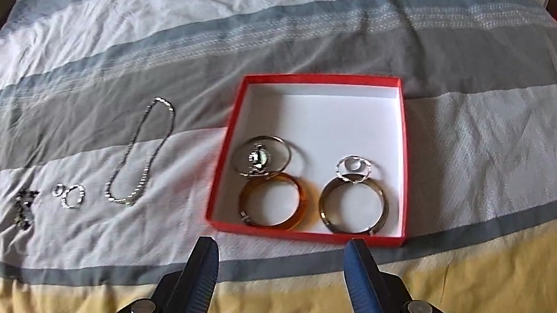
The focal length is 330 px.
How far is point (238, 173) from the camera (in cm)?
38.5
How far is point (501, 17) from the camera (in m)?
0.477
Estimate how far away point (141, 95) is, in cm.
48.1
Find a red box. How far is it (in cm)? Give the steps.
Pixel: (328, 116)
Endpoints: (220, 151), (407, 162)
Size in pixels = sqrt((407 - 220)^2 + (162 - 151)^2) = 187 px
Actual size: about 21.6 cm
Distance from the camera = focal length * actual size / size in pixels = 330 * 21.6 / 187 = 38.1 cm
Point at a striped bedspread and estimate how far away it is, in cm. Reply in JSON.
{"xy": [541, 222], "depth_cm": 29.1}
